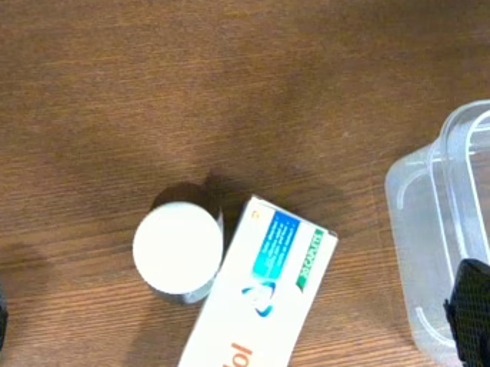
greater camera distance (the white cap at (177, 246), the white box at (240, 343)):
white box
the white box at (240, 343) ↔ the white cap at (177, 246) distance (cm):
9.6
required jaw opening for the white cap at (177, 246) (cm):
2.9
